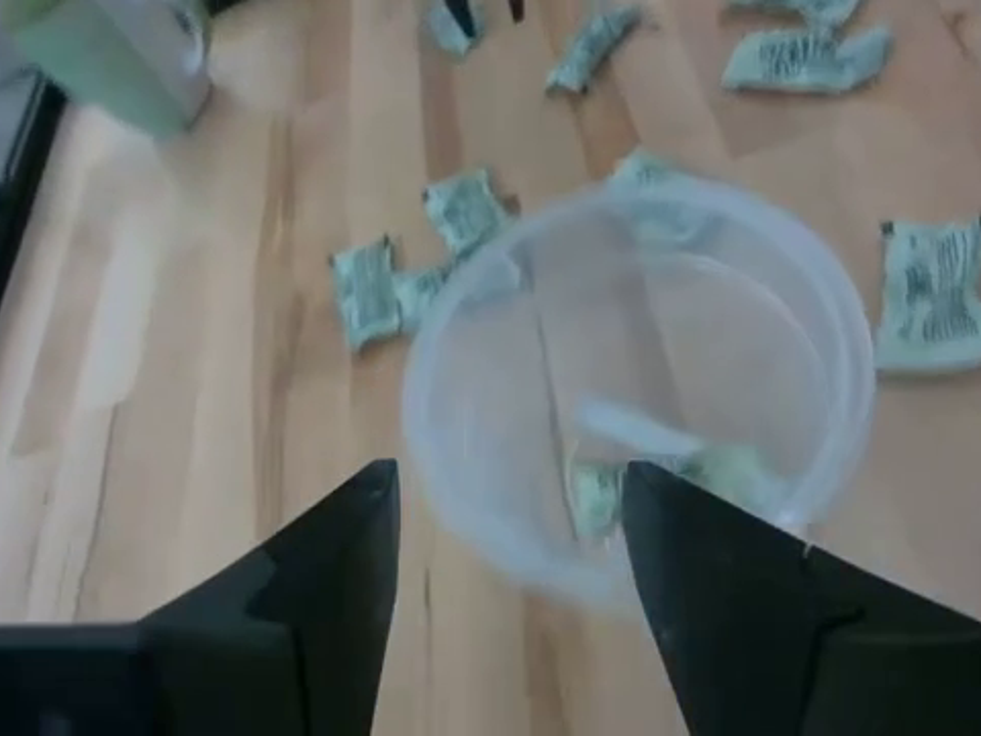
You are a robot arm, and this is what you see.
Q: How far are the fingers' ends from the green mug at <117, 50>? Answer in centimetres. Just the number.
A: 40
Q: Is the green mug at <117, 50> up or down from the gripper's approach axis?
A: up
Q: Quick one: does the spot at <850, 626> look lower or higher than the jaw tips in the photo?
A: lower
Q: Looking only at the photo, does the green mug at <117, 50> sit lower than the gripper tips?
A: no
